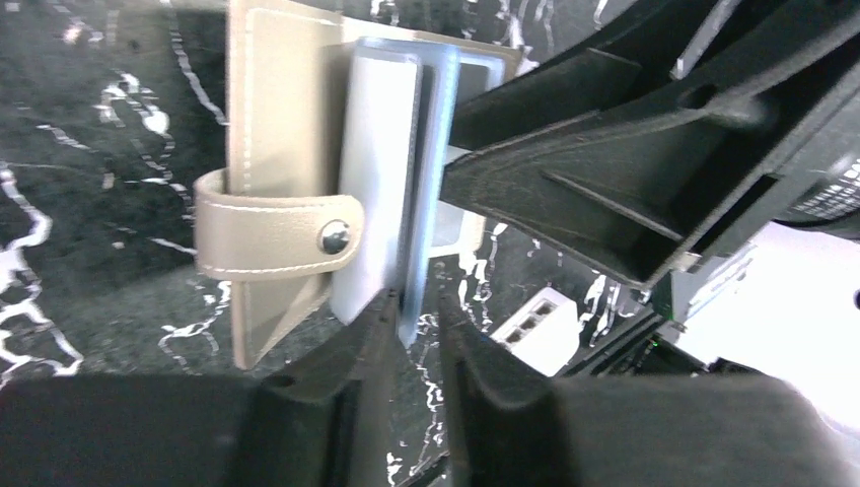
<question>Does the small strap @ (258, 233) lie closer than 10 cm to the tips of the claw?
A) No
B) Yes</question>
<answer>B</answer>
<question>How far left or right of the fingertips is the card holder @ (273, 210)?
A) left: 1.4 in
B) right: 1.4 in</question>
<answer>A</answer>
